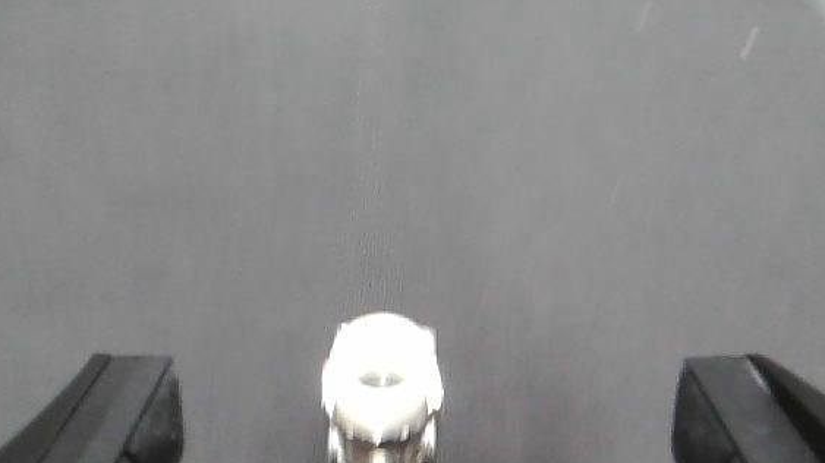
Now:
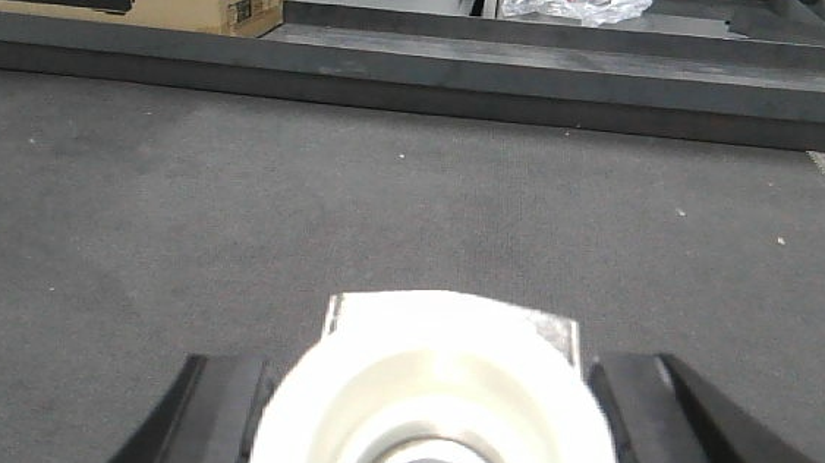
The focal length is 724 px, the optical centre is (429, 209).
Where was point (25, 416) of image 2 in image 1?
out of view
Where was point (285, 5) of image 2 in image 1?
out of view
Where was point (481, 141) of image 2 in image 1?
out of view
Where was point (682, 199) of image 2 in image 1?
[643, 2]
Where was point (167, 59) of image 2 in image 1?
out of view
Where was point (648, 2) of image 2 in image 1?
out of view
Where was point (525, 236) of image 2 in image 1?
[468, 58]
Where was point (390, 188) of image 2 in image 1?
[311, 9]
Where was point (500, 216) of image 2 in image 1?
[439, 35]
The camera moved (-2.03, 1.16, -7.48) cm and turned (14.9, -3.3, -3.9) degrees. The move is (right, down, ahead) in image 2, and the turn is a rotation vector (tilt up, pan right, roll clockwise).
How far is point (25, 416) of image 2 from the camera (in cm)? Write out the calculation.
In image 1: out of view, so can't triangulate
Estimated depth ≈ 49.3 cm
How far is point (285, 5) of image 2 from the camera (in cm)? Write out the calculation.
In image 1: out of view, so can't triangulate
Estimated depth ≈ 112.2 cm
